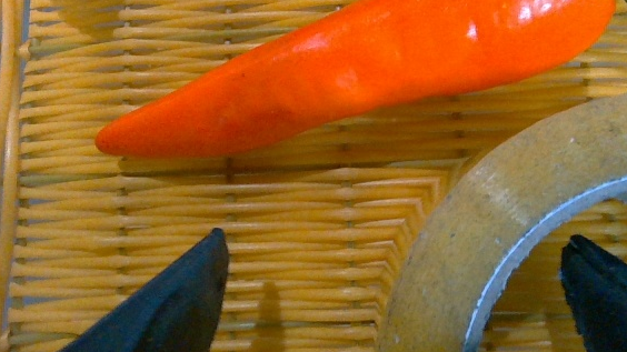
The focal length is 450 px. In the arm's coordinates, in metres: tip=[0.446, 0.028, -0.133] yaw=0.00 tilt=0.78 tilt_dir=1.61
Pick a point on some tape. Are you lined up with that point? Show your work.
Tape: at (518, 181)
Where the gripper would land if lowered straight down: (389, 248)
Offset right in the image ≈ 0.021 m
Offset up in the image ≈ 0.011 m
Image right, in the arm's axes = (cos(yaw), sin(yaw)) = (cos(0.00), sin(0.00)) = (1.000, 0.000)
Image up, in the arm's axes = (-sin(yaw), cos(yaw)) = (0.000, 1.000)
Move = offset right · image right + offset up · image up = 0.021 · (1.000, 0.000) + 0.011 · (0.000, 1.000) = (0.021, 0.011) m
New position = tip + move = (0.446, 0.028) + (0.021, 0.011) = (0.467, 0.039) m
Distance to move = √(0.021² + 0.011²) = 0.024 m
Lined up (within 0.02 m)? 0.024 ≥ 0.02, so no
